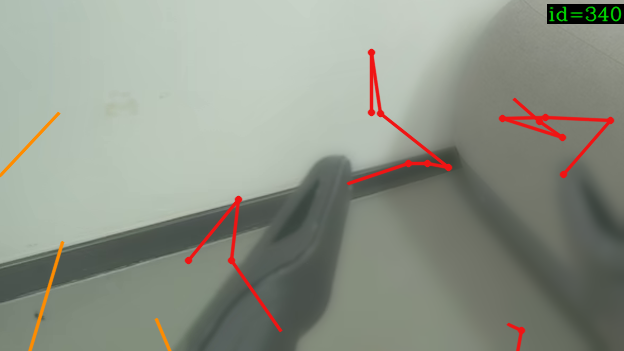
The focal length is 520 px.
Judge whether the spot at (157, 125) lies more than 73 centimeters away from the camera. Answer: no
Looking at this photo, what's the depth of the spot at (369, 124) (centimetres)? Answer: ~67.1 centimeters
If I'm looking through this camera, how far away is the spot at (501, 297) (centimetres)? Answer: ~60.2 centimeters
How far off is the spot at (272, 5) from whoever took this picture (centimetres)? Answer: ~52.4 centimeters
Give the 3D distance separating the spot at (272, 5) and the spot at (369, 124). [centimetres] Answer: ~21.1 centimeters
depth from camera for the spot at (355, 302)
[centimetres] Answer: ~60.5 centimeters
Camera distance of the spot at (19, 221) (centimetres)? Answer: ~58.9 centimeters
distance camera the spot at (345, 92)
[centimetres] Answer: ~62.3 centimeters
